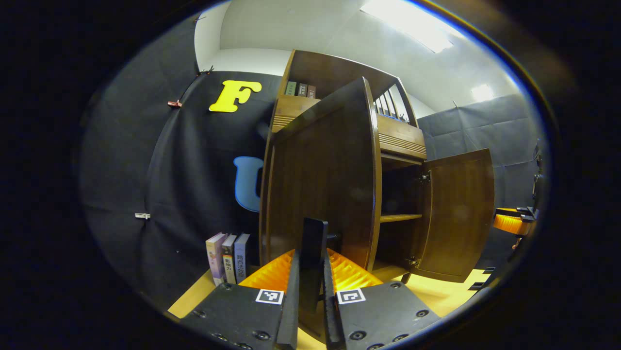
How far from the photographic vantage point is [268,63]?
103.9 centimetres

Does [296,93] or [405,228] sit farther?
[296,93]

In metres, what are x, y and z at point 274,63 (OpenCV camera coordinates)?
(-0.318, -1.212, 1.062)

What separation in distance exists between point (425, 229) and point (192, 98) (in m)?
1.453

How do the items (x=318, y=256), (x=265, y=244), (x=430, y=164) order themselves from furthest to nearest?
(x=430, y=164)
(x=265, y=244)
(x=318, y=256)

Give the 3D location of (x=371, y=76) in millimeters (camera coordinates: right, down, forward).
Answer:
(353, -638, 639)

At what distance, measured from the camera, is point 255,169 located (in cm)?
78.7

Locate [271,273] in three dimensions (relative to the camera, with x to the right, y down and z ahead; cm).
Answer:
(-2.6, 7.6, 8.7)

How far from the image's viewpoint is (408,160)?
1.491 ft

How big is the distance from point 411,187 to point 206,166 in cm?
97.2

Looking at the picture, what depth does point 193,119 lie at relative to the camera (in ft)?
2.216

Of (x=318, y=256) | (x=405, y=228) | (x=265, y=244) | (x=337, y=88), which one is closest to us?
(x=318, y=256)

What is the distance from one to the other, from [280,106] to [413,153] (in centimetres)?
46.4

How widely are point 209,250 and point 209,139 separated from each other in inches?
25.48

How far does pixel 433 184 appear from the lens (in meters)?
0.411

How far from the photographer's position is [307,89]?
0.680 meters

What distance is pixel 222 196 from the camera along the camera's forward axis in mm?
705

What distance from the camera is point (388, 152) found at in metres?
0.436

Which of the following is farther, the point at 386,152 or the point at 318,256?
the point at 386,152

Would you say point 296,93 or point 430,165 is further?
point 296,93

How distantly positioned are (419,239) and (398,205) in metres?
0.207

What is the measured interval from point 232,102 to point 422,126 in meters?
1.687

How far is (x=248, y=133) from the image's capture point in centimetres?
79.1
